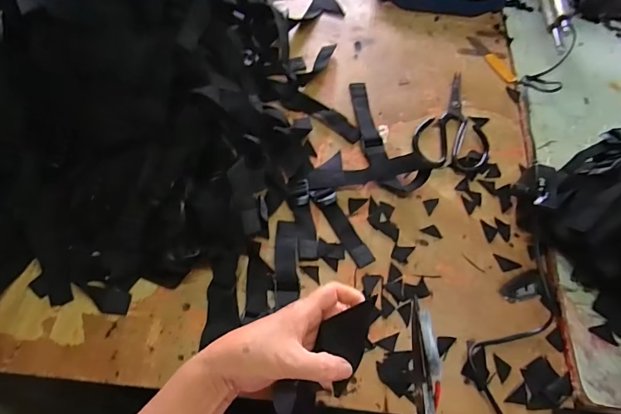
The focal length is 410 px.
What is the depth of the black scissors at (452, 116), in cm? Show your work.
Edge pixels: (461, 76), (411, 148)
Real size across the line of sight ≈ 12.7 cm
Size in pixels = sqrt((461 - 411)^2 + (148 - 76)^2) = 88 px
Depth = focal length * real size / size in pixels = 410 * 12.7 / 88 = 59.2 cm
